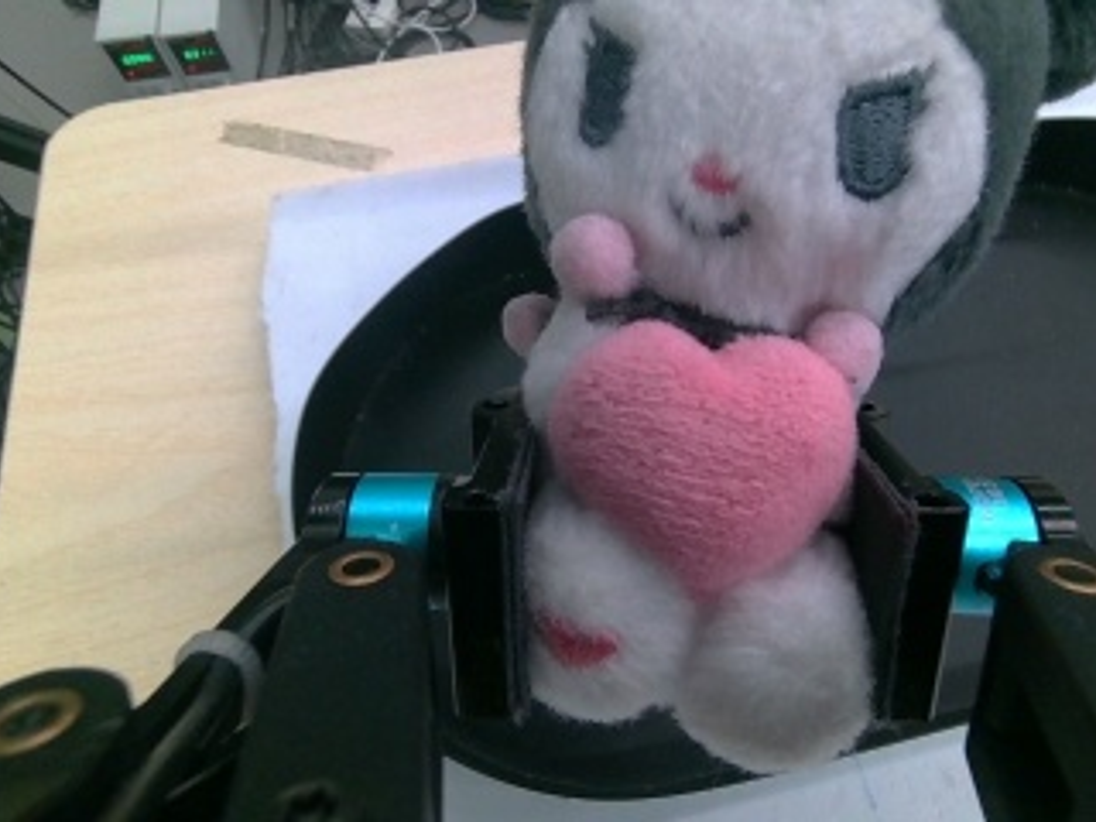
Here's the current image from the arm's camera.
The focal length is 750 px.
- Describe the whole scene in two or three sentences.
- A soft toy with a pale face, dark hood and pink heart is held between the two jaws of a black gripper with bright blue parts. Beneath it is a dark, round-edged pan or tray resting on white paper on a light wooden table. In the background there are tangled cables and two devices with lit green displays.
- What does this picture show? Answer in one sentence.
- A black robot gripper is holding a white and dark grey plush toy with a pink heart on its front, above a round black pan or tray on a table.
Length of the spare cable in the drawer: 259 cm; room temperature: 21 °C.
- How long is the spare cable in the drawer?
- 259 cm
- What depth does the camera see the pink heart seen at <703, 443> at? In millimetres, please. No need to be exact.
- 77 millimetres
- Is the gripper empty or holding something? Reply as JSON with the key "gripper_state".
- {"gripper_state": "holding something"}
